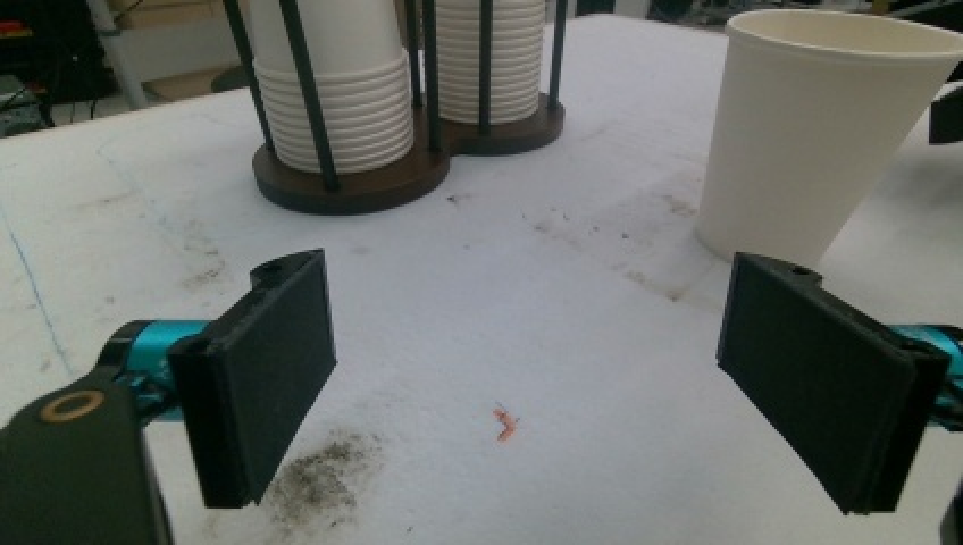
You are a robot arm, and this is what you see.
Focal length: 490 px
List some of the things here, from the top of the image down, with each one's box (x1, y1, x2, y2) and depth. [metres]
- white paper cup: [250, 0, 402, 77]; 0.217 m
- white paper cup: [695, 9, 963, 266]; 0.168 m
- white paper cup: [438, 25, 543, 43]; 0.280 m
- white paper cup: [438, 30, 543, 57]; 0.291 m
- white paper cup: [438, 45, 543, 73]; 0.287 m
- white paper cup: [252, 50, 407, 93]; 0.226 m
- white paper cup: [438, 52, 541, 82]; 0.291 m
- white paper cup: [438, 70, 541, 93]; 0.294 m
- white paper cup: [261, 77, 409, 109]; 0.228 m
- white paper cup: [438, 77, 541, 100]; 0.305 m
- white paper cup: [263, 91, 409, 120]; 0.239 m
- white paper cup: [441, 95, 538, 125]; 0.303 m
- white paper cup: [266, 95, 411, 132]; 0.237 m
- white paper cup: [268, 104, 411, 139]; 0.240 m
- white paper cup: [270, 111, 411, 148]; 0.240 m
- white paper cup: [273, 123, 411, 150]; 0.242 m
- white paper cup: [275, 129, 411, 159]; 0.248 m
- white paper cup: [277, 136, 413, 175]; 0.257 m

